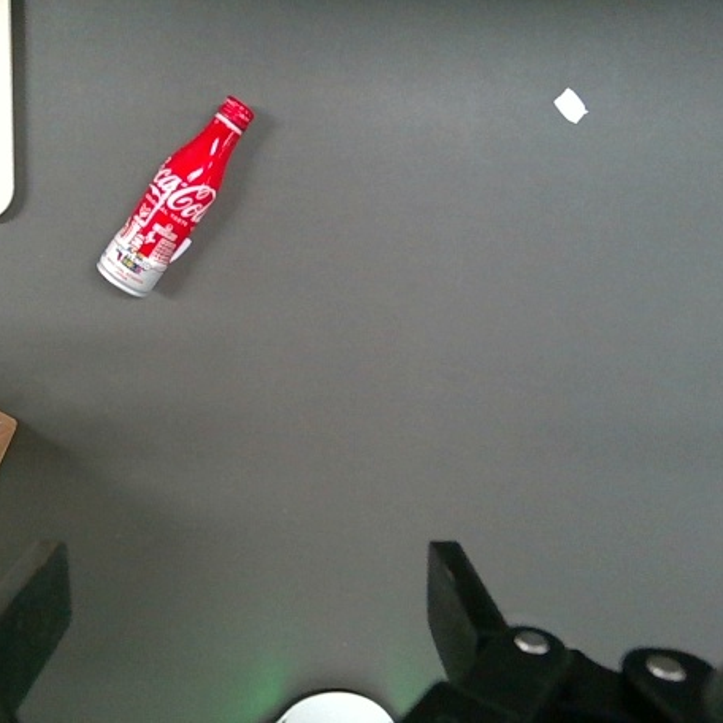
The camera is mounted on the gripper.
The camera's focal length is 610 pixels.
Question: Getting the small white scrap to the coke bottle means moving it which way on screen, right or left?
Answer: left

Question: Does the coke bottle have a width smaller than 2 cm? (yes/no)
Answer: No.

